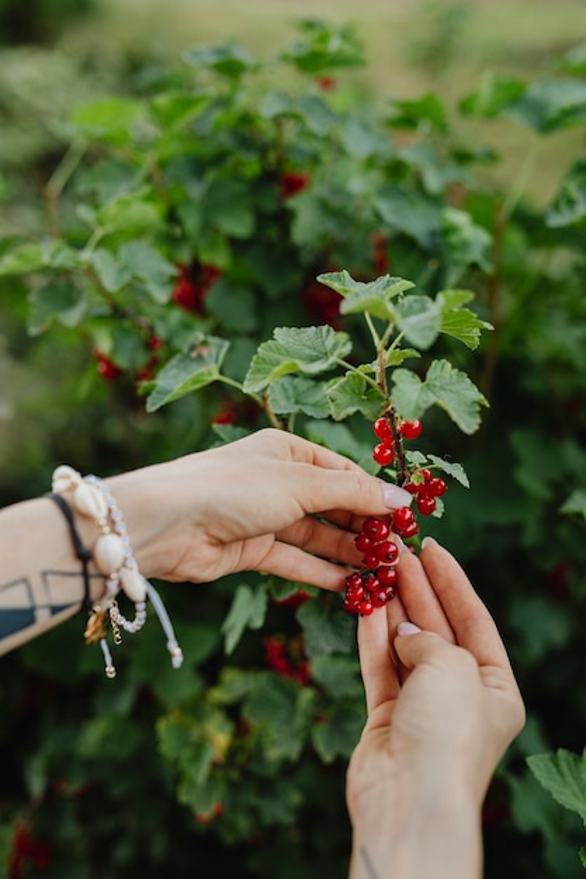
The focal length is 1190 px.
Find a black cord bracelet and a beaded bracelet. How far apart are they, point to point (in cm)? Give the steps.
Black cord bracelet: pixel (76, 546), depth ~ 54.5 cm
Beaded bracelet: pixel (111, 566), depth ~ 54.3 cm
Offset across the image ~ 1.9 cm
Depth offset = 54.5 - 54.3 = 0.2 cm
Straight-line distance = sqrt(offset across the image**2 + depth offset**2) = sqrt(1.9**2 + 0.2**2) = 1.9 cm
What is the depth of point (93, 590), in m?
0.555
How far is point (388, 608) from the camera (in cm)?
60.0
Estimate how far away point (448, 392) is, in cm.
49.8
